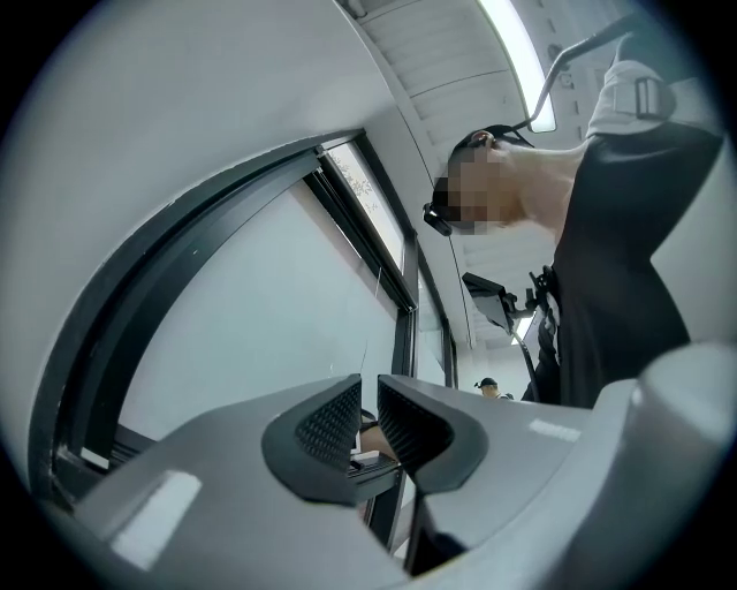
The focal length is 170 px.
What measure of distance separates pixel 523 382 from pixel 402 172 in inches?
121.48

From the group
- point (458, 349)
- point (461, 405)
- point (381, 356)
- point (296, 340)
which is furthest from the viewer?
point (458, 349)

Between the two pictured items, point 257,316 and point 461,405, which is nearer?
point 461,405

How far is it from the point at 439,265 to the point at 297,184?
5.050 ft

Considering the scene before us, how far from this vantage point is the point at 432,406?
0.220ft

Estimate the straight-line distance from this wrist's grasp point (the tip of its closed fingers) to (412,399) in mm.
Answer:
38

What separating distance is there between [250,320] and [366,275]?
1.528ft

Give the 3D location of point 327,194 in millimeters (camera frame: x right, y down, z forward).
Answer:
(-135, -323, 503)

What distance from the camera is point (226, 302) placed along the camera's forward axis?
0.893ft

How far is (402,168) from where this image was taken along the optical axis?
1.101 metres

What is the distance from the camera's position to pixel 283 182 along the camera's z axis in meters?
0.337

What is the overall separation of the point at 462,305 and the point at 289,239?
215.6 cm

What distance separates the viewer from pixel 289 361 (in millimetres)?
361

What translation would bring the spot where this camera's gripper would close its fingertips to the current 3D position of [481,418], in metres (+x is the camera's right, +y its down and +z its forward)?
(0.036, -0.004, -0.057)

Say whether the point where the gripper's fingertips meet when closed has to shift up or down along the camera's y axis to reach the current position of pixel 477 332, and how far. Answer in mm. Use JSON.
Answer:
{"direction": "down", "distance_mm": 523}

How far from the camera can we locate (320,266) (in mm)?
494

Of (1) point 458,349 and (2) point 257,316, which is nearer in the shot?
(2) point 257,316

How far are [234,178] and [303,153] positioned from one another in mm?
264

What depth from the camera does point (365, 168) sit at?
103.2cm

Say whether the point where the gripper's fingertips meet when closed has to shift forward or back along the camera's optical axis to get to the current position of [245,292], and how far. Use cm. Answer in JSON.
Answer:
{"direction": "forward", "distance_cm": 19.7}

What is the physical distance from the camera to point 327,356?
0.454 m

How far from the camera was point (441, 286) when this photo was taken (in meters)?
1.876

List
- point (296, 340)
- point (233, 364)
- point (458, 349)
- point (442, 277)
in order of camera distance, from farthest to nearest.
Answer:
point (458, 349) → point (442, 277) → point (296, 340) → point (233, 364)

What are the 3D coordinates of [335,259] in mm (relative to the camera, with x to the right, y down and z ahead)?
(-111, -114, 553)

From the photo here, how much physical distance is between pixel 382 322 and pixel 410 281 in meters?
0.470

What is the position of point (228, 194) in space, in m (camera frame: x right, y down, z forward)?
(-0.251, -0.179, 0.233)

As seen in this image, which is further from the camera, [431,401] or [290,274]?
[290,274]
